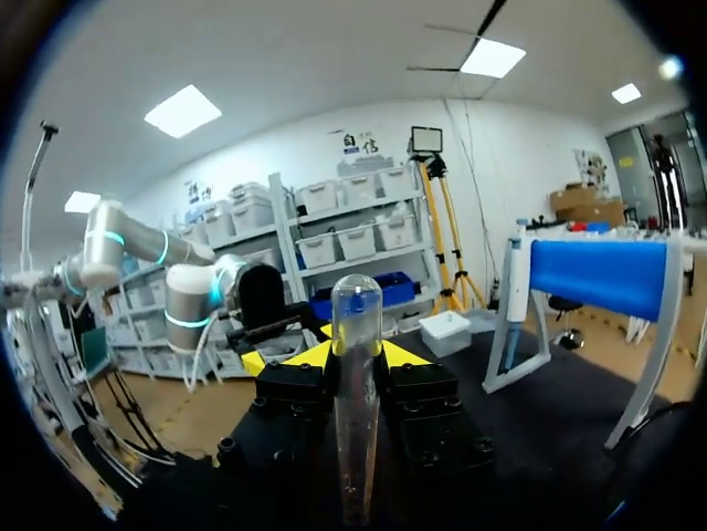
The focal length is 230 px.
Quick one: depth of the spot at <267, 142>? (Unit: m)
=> 2.30 m
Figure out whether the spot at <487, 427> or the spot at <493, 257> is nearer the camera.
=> the spot at <487, 427>
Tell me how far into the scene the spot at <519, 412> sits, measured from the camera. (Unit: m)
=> 0.24 m
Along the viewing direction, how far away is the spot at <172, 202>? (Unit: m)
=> 2.31 m
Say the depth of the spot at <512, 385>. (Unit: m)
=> 0.32 m
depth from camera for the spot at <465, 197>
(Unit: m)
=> 2.33 m
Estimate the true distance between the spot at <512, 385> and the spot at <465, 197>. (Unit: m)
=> 2.38 m
